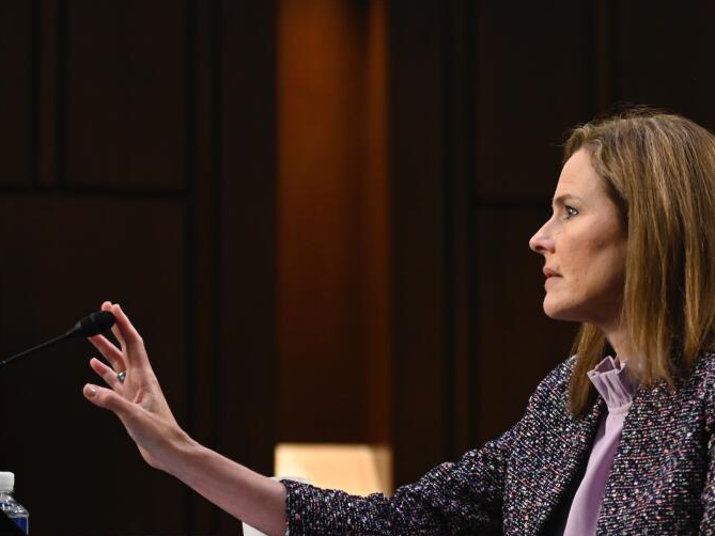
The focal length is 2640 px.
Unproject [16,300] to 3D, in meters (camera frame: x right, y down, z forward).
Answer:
(-1.12, 0.11, 8.71)

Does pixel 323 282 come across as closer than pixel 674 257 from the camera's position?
No

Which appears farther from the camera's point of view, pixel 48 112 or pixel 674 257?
pixel 48 112

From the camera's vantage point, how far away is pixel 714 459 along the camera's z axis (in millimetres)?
3456

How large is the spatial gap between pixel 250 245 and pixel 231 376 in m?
0.45

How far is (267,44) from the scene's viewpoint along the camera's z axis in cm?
903

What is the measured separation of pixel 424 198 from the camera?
358 inches

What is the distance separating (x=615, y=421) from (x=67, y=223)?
4.91 m

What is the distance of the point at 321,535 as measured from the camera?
4.09 metres

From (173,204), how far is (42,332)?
646mm

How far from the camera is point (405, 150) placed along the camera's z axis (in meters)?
9.09

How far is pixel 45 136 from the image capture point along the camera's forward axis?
878 cm

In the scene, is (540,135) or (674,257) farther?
(540,135)

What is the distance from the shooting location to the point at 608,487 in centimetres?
373

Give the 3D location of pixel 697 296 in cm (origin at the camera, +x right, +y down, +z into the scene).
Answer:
(50, 4, 386)

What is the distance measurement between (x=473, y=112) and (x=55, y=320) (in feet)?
5.40

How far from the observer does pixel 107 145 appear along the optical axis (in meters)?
8.87

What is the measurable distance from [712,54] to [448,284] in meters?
1.32

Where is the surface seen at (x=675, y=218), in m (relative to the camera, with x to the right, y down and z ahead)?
(0.48, -0.07, 3.97)

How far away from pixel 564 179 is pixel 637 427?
67cm

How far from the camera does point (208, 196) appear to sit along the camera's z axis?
29.3 feet
